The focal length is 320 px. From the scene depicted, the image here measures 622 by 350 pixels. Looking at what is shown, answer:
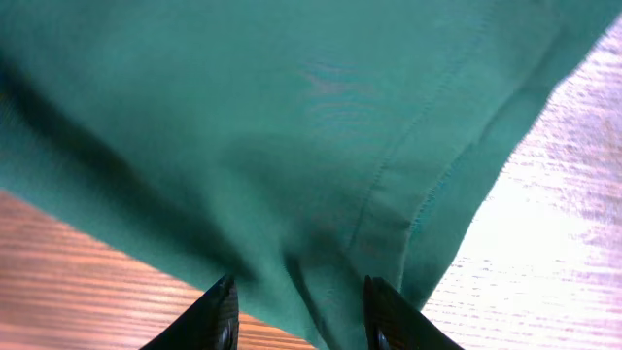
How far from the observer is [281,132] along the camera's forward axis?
0.13 meters

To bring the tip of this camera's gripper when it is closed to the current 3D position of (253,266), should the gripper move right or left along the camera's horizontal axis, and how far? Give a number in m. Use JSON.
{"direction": "left", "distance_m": 0.025}

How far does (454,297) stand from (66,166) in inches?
7.82

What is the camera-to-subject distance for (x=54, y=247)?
17.5 centimetres

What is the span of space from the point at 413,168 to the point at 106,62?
4.89 inches

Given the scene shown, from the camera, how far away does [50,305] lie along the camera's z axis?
20.2cm

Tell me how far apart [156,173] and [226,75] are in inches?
2.04

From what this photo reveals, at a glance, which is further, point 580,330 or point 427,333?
point 580,330

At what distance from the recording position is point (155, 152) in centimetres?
12.9

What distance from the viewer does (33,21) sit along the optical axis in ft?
0.37

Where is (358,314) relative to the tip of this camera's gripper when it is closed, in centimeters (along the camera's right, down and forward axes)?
(2.2, 2.7, 4.4)

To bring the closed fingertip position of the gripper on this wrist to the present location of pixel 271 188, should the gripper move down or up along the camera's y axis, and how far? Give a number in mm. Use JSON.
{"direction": "up", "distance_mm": 29}

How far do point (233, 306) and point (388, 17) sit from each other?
0.10 metres

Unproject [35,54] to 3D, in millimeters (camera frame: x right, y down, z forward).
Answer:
(-101, -44, 116)

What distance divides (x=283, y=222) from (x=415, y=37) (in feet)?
0.29

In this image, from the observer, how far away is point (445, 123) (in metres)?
0.12

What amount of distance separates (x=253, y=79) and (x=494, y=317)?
184 millimetres

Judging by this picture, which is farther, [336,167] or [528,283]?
[528,283]

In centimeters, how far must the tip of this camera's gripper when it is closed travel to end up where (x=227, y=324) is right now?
2.5

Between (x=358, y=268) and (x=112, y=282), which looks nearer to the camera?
(x=358, y=268)

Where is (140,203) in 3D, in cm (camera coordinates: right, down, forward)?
(-7.2, 1.3, 13.4)

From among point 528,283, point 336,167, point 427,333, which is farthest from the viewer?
point 528,283

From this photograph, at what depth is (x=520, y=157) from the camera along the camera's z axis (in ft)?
0.43

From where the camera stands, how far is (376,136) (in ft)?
0.41

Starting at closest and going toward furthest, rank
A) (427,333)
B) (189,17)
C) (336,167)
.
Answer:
1. (427,333)
2. (189,17)
3. (336,167)

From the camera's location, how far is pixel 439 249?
0.14 metres

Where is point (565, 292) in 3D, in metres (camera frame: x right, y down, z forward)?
(0.137, 0.063, 0.166)
